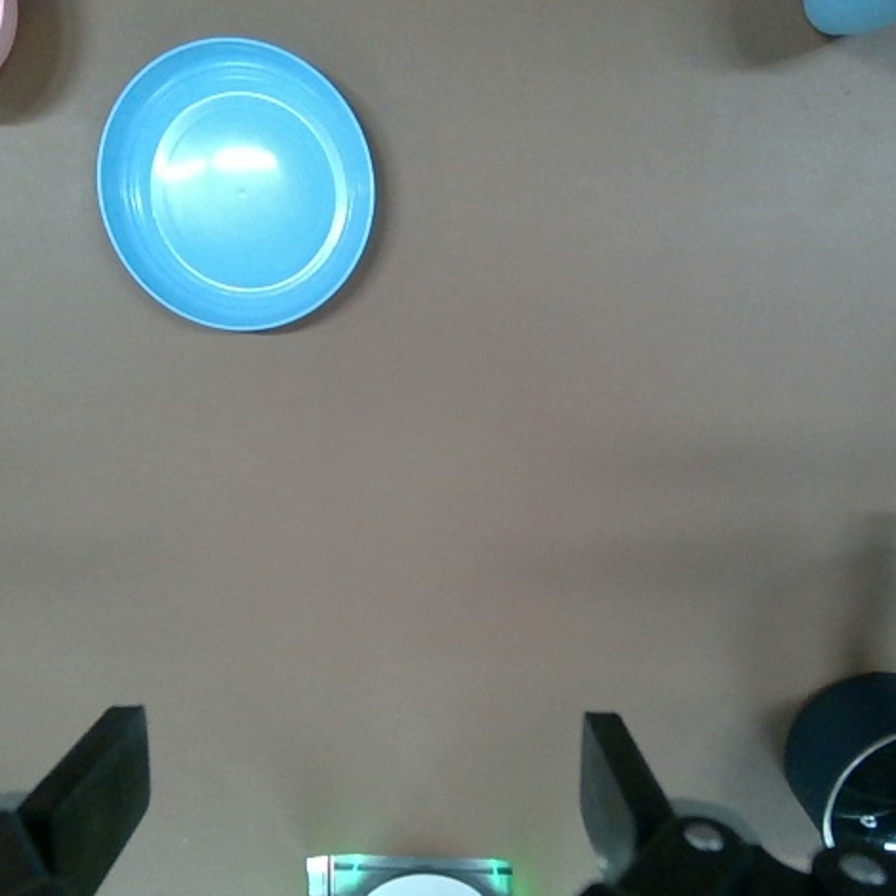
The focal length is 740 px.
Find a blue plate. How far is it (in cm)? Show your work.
Pixel: (235, 166)
Edge pixels: (132, 81), (338, 287)
Size in the image = sqrt((338 - 132)^2 + (287 - 81)^2) = 291 px
Physical size: about 20.2 cm
Depth = focal length * physical size / size in the image = 740 * 20.2 / 291 = 51.4 cm
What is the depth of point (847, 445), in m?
0.595
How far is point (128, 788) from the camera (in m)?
0.141
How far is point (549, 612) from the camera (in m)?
0.634
